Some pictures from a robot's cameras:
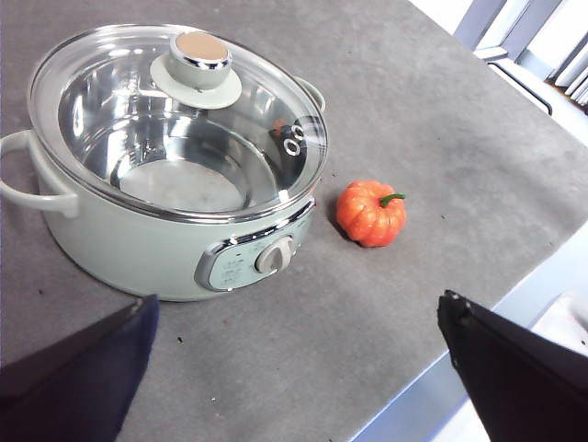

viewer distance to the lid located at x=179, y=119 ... 17.9 inches
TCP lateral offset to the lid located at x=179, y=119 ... Left 5.2 inches
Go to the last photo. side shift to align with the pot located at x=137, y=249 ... Left 4.7 inches
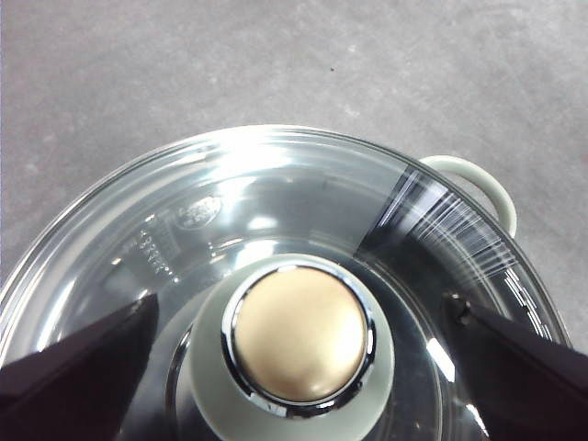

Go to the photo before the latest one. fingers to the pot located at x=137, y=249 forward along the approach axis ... 6.6 inches
